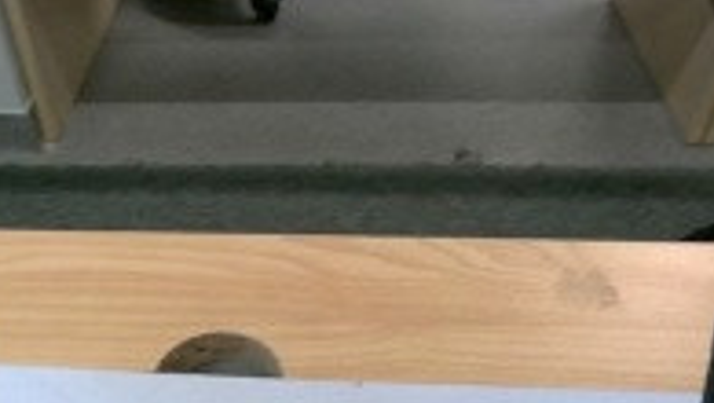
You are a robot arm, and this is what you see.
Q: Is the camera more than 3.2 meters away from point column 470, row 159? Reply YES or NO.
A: NO
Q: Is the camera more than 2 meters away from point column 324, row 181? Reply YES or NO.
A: NO
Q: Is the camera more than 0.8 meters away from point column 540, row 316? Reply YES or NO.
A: NO
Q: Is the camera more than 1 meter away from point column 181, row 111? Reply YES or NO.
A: YES
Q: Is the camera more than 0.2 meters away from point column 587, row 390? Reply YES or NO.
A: YES
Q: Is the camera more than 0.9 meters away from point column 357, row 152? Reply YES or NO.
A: YES
